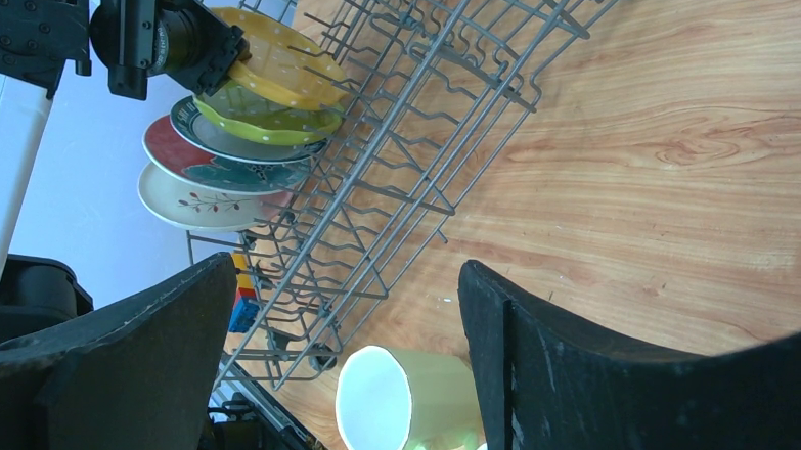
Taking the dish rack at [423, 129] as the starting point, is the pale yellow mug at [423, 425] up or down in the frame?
Down
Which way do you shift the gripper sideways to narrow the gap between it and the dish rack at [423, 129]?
Right
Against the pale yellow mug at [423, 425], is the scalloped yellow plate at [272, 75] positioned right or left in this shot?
Left
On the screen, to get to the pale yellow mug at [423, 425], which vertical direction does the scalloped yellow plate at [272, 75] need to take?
Down
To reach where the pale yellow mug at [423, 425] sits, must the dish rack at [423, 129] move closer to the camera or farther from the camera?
Closer
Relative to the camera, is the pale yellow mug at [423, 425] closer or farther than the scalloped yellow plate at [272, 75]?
Closer
